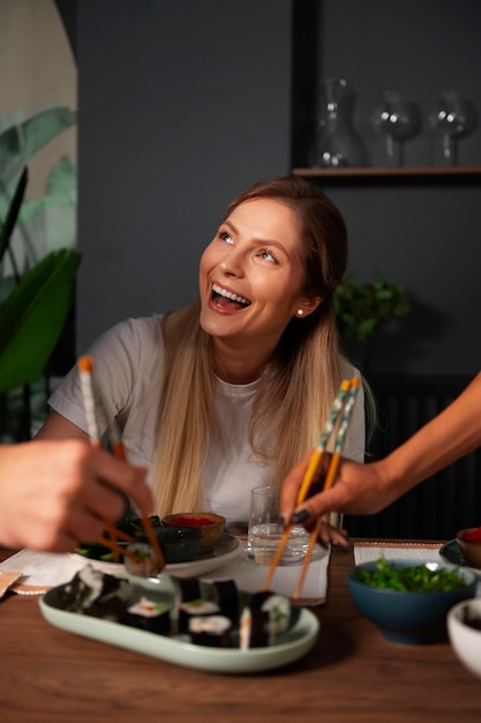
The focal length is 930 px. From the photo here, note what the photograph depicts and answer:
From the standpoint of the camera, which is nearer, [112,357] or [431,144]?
[112,357]

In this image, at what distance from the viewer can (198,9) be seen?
349cm

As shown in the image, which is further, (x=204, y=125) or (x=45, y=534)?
(x=204, y=125)

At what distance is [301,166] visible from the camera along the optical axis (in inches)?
147

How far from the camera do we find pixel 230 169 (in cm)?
352

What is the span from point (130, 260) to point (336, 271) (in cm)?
150

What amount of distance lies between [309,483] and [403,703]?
1.08ft

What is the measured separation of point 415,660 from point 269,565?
0.43 metres

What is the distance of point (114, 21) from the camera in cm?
353

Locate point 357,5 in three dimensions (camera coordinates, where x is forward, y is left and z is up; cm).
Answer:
(372, -46, 142)

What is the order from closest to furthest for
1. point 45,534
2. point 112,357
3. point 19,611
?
point 45,534 < point 19,611 < point 112,357

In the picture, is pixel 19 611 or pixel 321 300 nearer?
pixel 19 611

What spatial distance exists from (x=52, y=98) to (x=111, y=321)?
1.08 m

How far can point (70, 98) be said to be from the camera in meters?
3.96

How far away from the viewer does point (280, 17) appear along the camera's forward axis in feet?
11.4

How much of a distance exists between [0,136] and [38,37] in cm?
45

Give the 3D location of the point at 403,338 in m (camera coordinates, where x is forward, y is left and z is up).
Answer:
(3.72, -0.65, 0.09)

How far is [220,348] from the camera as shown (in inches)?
83.6

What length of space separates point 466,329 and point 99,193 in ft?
5.04

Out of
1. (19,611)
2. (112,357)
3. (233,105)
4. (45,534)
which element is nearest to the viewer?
(45,534)

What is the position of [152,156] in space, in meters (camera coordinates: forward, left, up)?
(3.55, 0.33, 0.78)

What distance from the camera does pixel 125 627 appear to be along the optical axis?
108 cm

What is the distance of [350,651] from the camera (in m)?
1.12
